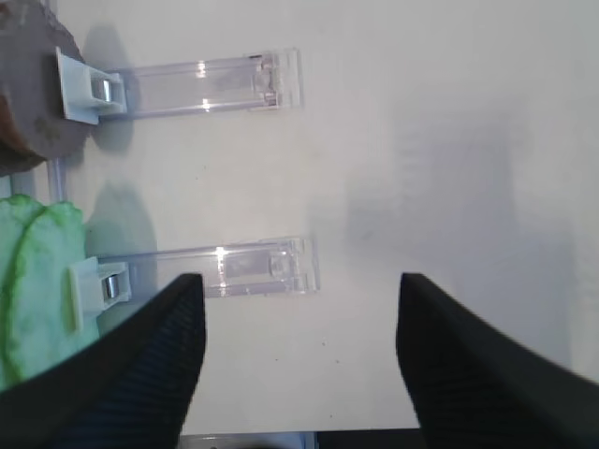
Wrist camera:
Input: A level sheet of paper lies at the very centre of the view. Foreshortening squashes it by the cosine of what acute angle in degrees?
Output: 6°.
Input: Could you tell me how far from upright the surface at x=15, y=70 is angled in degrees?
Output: 1°.
